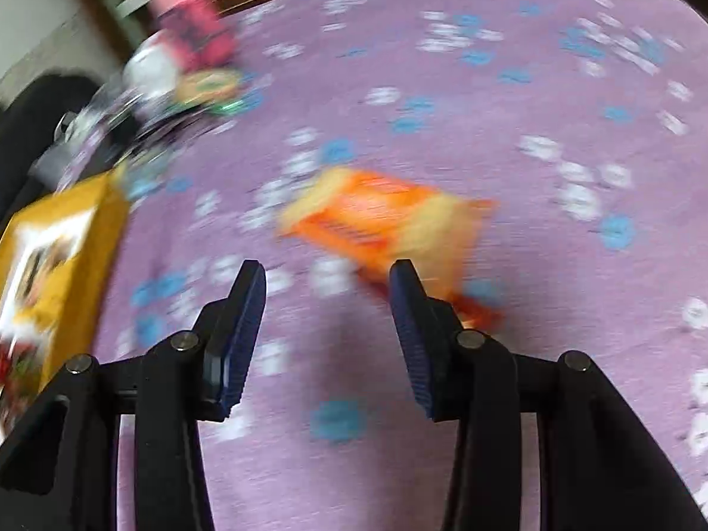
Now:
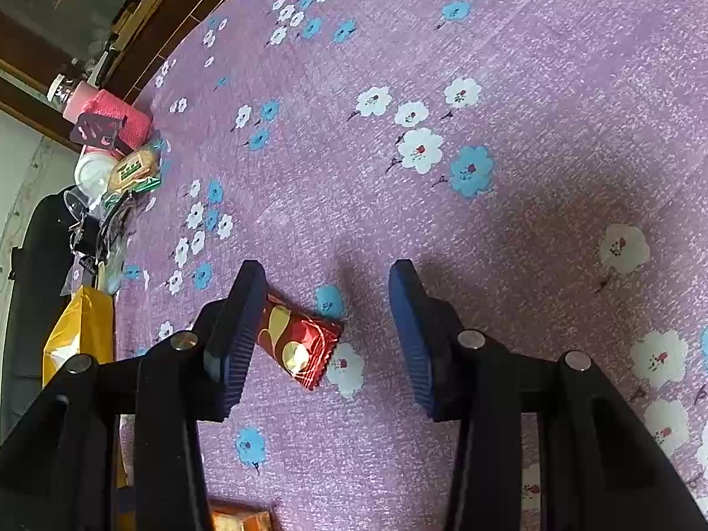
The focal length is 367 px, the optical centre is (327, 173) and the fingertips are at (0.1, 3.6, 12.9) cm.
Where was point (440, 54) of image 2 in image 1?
[602, 139]
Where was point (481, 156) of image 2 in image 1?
[626, 225]
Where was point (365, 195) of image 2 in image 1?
[530, 218]
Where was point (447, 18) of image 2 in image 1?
[609, 115]
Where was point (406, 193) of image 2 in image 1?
[566, 230]
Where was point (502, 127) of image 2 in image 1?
[641, 212]
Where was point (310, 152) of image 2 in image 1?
[472, 161]
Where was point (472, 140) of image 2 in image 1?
[619, 211]
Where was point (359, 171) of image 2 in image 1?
[524, 197]
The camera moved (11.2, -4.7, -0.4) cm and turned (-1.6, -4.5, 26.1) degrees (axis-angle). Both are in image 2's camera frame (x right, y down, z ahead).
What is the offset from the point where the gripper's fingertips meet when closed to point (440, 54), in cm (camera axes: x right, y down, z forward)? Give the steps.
Match in image 1: (602, 139)
Lens distortion: too large to triangulate
Depth by eye ≈ 18.7 cm
Right of the camera ≈ 6.1 cm
Down from the camera ≈ -6.5 cm
Offset = (right, down, depth) - fingertips = (6.1, -6.5, 18.7) - (0.1, 3.6, 12.9) = (6.0, -10.1, 5.8) cm
Between the fingers? no
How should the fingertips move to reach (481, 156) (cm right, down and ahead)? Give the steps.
Match in image 1: (626, 225)
Lens distortion: too large to triangulate
Depth by eye ≈ 14.6 cm
Right of the camera ≈ 6.5 cm
Down from the camera ≈ -0.7 cm
Offset = (right, down, depth) - fingertips = (6.5, -0.7, 14.6) - (0.1, 3.6, 12.9) = (6.4, -4.3, 1.7) cm
Between the fingers? no
